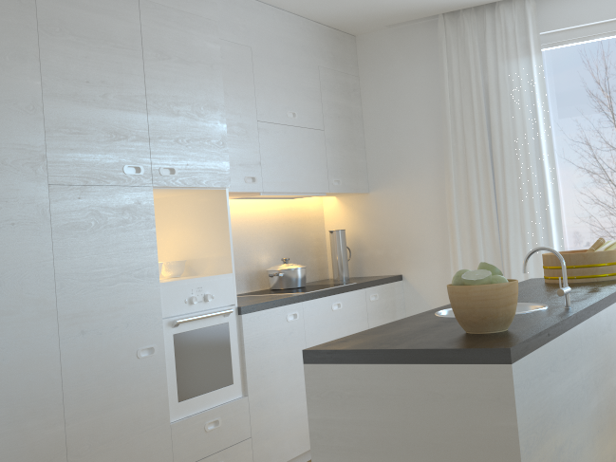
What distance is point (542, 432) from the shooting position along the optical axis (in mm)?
2272

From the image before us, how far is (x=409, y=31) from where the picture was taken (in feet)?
19.2

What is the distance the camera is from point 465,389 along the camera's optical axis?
2155 millimetres

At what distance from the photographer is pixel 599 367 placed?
2.95m

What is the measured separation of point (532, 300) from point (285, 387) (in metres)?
1.70

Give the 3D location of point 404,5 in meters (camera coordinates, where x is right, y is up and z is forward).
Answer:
(0.62, 1.45, 5.34)

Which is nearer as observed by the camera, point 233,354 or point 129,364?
point 129,364

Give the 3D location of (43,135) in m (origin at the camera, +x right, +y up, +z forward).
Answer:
(-1.01, 0.37, 3.19)

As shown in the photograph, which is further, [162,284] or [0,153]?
[162,284]

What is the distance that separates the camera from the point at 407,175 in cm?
591

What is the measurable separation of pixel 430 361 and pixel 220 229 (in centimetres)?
221

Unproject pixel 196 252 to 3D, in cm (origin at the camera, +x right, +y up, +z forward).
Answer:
(-57, -11, 433)

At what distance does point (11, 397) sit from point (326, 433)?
1260 mm

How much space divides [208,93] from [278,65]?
1083mm

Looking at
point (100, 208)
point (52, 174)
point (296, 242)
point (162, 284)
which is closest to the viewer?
point (52, 174)

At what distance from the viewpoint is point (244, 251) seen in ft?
17.5

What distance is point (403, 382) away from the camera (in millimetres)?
2241

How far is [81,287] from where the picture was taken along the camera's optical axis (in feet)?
10.8

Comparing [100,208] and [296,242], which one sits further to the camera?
[296,242]

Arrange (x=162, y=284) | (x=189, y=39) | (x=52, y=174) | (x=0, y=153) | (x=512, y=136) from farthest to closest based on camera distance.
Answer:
(x=512, y=136)
(x=189, y=39)
(x=162, y=284)
(x=52, y=174)
(x=0, y=153)

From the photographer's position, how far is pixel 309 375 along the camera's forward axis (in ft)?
7.82

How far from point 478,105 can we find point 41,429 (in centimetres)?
360

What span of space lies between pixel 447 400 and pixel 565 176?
3.62m
